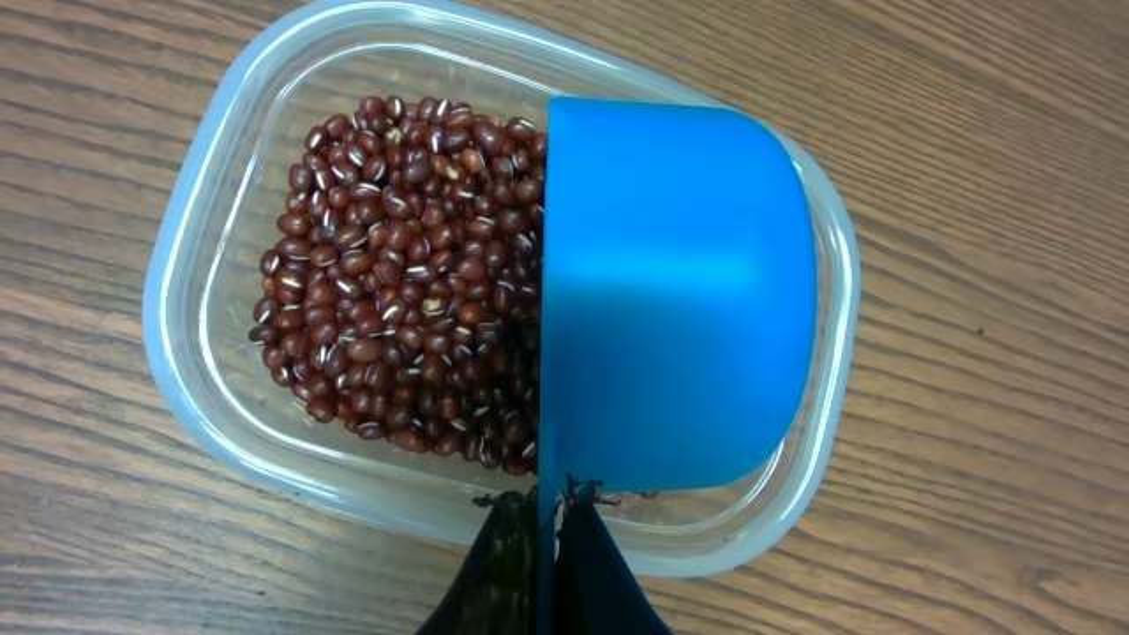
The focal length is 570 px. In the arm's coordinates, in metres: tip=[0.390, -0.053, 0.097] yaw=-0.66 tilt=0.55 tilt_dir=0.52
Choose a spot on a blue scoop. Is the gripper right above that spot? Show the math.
Blue scoop: pixel (680, 281)
Spot straight below the gripper: (510, 464)
Offset right in the picture ≈ 0.024 m
Offset up in the picture ≈ 0.041 m
Picture right, in the arm's axes = (cos(yaw), sin(yaw)) = (cos(-0.66), sin(-0.66)) = (0.790, -0.613)
Picture up, in the arm's axes = (-sin(yaw), cos(yaw)) = (0.613, 0.790)
Move = offset right * picture right + offset up * picture up = 0.024 * (0.790, -0.613) + 0.041 * (0.613, 0.790) = (0.044, 0.018) m
Goal = tip + move = (0.390, -0.053) + (0.044, 0.018) = (0.434, -0.035) m
Distance to move = sqrt(0.044^2 + 0.018^2) = 0.048 m
Lined up (within 0.02 m)? 0.048 >= 0.02, so no
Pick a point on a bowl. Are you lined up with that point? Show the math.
Bowl: pixel (343, 52)
Spot straight below the gripper: (510, 464)
Offset right in the picture ≈ -0.043 m
Offset up in the picture ≈ 0.096 m
Picture right, in the arm's axes = (cos(yaw), sin(yaw)) = (cos(-0.66), sin(-0.66)) = (0.790, -0.613)
Picture up, in the arm's axes = (-sin(yaw), cos(yaw)) = (0.613, 0.790)
Move = offset right * picture right + offset up * picture up = -0.043 * (0.790, -0.613) + 0.096 * (0.613, 0.790) = (0.025, 0.102) m
Goal = tip + move = (0.390, -0.053) + (0.025, 0.102) = (0.415, 0.049) m
Distance to move = sqrt(0.025^2 + 0.102^2) = 0.105 m
Lined up (within 0.02 m)? 0.105 >= 0.02, so no
